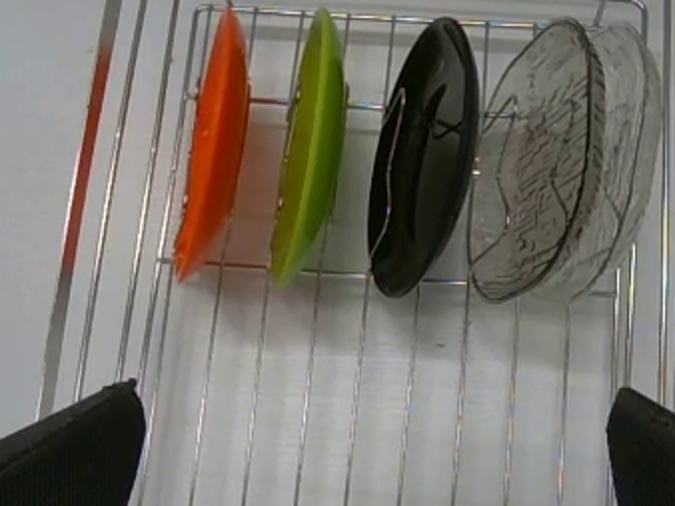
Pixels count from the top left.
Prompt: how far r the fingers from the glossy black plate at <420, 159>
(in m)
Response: 0.278

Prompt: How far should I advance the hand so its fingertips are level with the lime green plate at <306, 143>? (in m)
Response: 0.215

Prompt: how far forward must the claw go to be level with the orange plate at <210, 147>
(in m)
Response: 0.220

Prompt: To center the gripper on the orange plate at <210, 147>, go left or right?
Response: left

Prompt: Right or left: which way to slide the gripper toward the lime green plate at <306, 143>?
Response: left

